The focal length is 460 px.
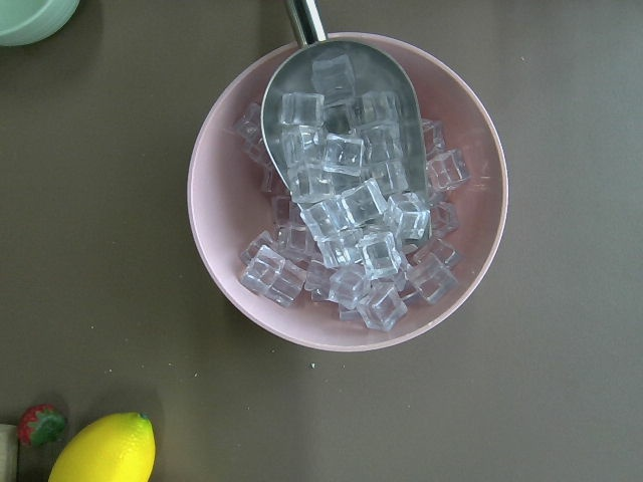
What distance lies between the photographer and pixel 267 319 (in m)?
0.30

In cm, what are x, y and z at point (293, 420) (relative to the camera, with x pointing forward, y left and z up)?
(38.2, 2.4, -14.9)

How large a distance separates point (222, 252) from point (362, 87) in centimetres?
14.2

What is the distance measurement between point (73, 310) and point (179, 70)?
0.22 m

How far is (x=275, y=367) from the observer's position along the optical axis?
15.12 inches

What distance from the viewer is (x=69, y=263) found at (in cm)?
39.7

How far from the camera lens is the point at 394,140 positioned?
0.978 ft

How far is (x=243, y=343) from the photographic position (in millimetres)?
386

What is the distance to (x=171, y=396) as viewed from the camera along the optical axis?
0.39 meters

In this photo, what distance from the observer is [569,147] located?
376 millimetres

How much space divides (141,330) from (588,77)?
1.393ft

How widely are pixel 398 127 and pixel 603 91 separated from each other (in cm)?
20.2

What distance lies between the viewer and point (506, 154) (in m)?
0.38

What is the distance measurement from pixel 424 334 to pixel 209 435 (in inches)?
7.72

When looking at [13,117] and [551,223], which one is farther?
[13,117]

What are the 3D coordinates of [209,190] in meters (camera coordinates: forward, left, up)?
(0.311, 0.076, 0.033)

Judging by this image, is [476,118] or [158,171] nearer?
[476,118]

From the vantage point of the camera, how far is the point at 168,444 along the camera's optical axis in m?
0.39

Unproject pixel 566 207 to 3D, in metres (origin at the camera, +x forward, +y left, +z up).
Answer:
(0.375, -0.196, 0.026)

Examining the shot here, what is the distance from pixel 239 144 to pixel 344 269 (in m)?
0.12

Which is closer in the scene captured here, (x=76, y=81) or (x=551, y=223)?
(x=551, y=223)

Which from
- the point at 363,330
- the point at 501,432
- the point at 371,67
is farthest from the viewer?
the point at 501,432

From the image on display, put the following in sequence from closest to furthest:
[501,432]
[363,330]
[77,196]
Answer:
[363,330] → [501,432] → [77,196]
